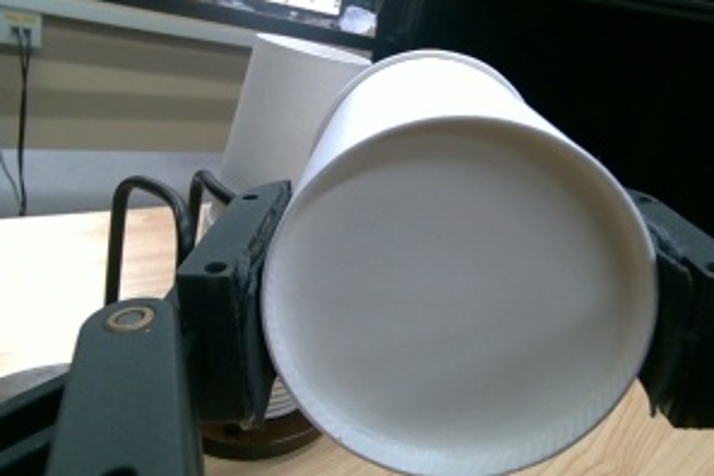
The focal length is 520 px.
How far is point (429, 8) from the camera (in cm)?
143.1
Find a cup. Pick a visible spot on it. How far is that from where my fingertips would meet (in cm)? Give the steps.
Where the fingertips would meet: pixel (431, 248), depth: about 11.4 cm
Cup: pixel (455, 287), depth: about 8.1 cm
Ahead = object depth - fingertip depth = 8.1 - 11.4 = -3.3 cm
Right of the fingertips: about 0.1 cm
Down from the fingertips: about 0.4 cm
Distance = sqrt(ahead^2 + right^2 + down^2) = sqrt((-3.3)^2 + 0.1^2 + 0.4^2) = 3.3 cm
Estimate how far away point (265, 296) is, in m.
0.081
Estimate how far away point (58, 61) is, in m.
1.307
